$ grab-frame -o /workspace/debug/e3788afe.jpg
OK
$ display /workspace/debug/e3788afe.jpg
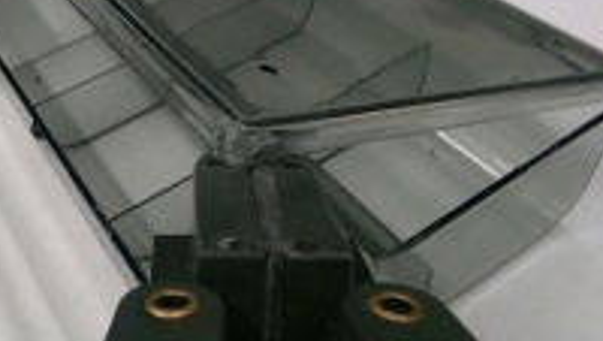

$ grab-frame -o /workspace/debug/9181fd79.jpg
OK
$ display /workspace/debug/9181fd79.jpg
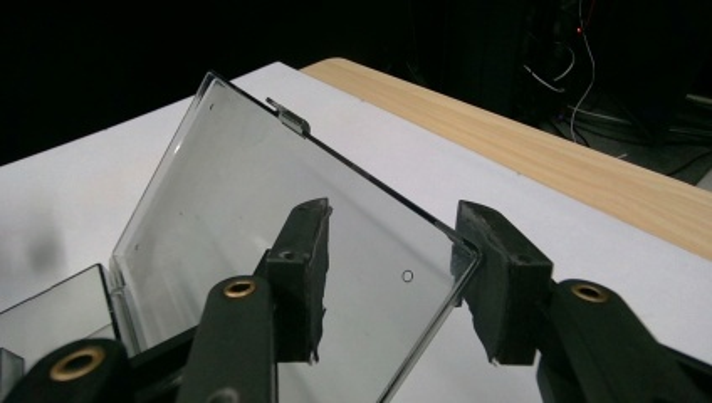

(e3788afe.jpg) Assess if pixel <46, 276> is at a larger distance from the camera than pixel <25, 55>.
no
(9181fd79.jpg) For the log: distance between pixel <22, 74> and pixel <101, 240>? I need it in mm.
Around 518 millimeters, point to point.
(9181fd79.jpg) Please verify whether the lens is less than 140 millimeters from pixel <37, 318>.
no
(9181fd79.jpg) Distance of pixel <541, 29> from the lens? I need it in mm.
I'd say 1306 millimeters.
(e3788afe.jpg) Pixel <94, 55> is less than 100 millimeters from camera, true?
no
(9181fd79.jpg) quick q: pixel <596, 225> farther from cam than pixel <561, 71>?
no
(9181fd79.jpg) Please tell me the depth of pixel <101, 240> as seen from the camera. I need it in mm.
I'd estimate 294 millimeters.
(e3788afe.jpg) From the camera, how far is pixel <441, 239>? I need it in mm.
It's about 154 millimeters away.
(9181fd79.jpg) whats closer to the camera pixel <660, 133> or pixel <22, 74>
Going with pixel <22, 74>.
